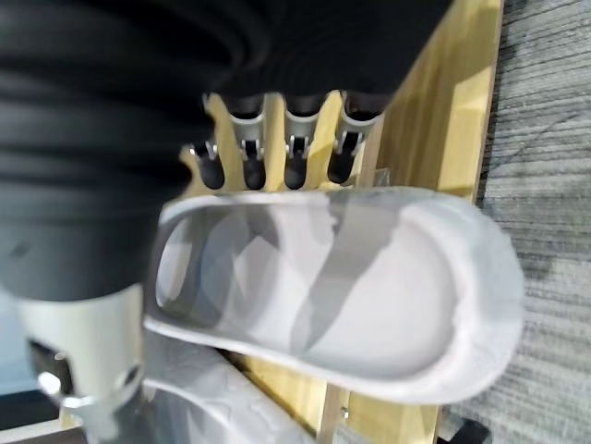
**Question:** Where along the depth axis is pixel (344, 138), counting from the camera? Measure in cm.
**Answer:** About 12.4 cm.

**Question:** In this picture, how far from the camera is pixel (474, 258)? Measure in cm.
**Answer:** About 10.6 cm.

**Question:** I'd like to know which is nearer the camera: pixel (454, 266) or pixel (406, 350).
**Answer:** Pixel (454, 266).

